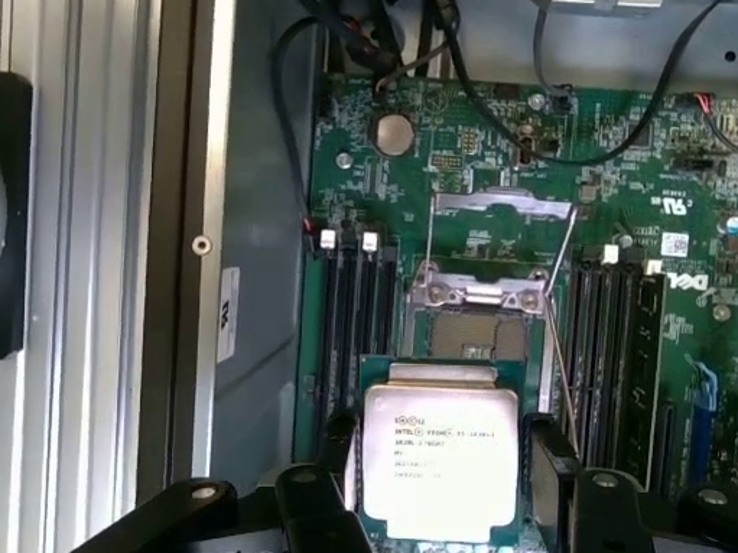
1. Give me the depth of the spot at pixel (454, 410). No need to be exact.
14 cm
2. What's the depth to the spot at pixel (58, 48)? No need to be exact.
32 cm
3. How far do you reckon the spot at pixel (231, 250) is from the spot at pixel (233, 49)? No need to be exact.
7 cm
4. How much distance lies between the spot at pixel (454, 410) and the spot at pixel (717, 72), point to point? No need to be exact.
25 cm
5. Quick one: depth of the spot at pixel (717, 72)? No need to be exact.
28 cm
6. How far off is the spot at pixel (231, 250) from whoever took this picture? No need to be exact.
19 cm
7. Answer this for the image: the spot at pixel (399, 256) closer to the camera than the spot at pixel (233, 49)?
no
8. How far do you reckon the spot at pixel (239, 81) is from the spot at pixel (399, 256)? No need to be exact.
14 cm
